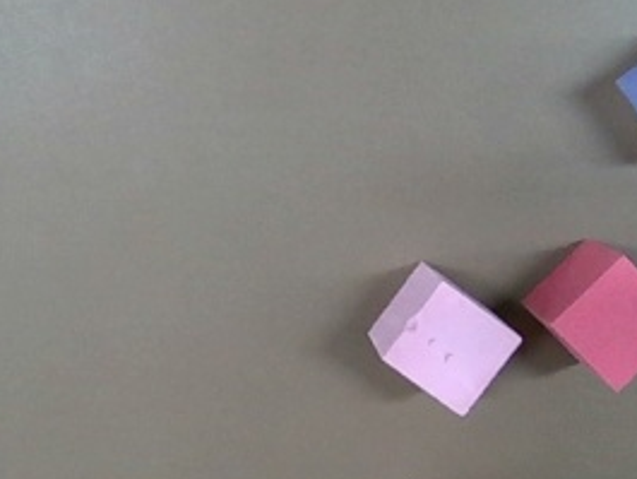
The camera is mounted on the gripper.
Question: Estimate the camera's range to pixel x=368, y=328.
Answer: 62.8 centimetres

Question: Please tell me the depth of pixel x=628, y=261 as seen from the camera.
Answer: 57.4 centimetres

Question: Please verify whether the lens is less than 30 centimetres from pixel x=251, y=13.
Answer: no

